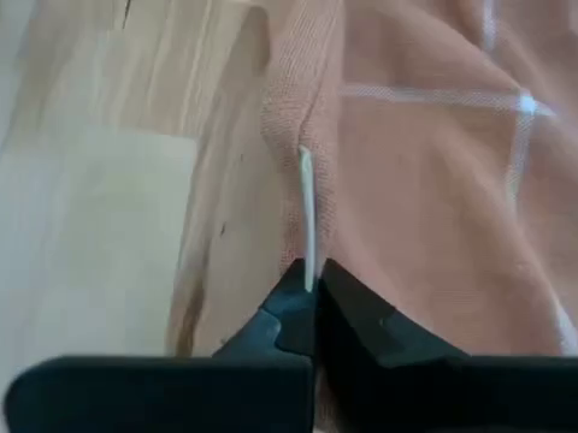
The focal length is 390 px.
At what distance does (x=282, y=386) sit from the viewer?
0.112 ft

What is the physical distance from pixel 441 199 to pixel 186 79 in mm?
116

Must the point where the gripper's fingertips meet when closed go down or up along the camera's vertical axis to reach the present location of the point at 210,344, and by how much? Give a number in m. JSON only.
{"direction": "down", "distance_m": 0.026}

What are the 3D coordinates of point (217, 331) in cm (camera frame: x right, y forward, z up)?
(-2.6, 13.8, -4.1)

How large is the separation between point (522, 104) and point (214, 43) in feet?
0.453

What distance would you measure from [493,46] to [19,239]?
0.713ft

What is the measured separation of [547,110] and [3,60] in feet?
0.757

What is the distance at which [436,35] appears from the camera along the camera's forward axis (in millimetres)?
176

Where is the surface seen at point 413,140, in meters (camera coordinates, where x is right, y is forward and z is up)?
(0.053, 0.167, 0.033)

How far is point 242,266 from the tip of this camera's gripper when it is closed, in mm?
44

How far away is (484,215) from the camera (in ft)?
0.520

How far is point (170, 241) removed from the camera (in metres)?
0.143

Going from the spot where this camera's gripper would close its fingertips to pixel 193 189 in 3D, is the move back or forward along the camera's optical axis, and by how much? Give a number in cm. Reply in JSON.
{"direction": "forward", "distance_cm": 4.0}

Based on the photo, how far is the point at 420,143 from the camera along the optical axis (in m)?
0.167

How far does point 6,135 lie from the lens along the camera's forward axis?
0.140 meters

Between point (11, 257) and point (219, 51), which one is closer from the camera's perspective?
point (11, 257)

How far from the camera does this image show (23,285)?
12.9 centimetres

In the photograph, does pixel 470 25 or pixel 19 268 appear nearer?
pixel 19 268

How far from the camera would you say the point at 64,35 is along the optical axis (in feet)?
0.508

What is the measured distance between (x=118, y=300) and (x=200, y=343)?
0.032 metres

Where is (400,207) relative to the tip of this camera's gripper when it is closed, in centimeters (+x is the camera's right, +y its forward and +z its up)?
(3.7, 4.9, 2.2)

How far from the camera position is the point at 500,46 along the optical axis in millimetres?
187

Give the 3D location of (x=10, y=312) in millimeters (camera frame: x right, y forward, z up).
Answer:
(-93, 126, -32)

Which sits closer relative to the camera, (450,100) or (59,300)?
(59,300)
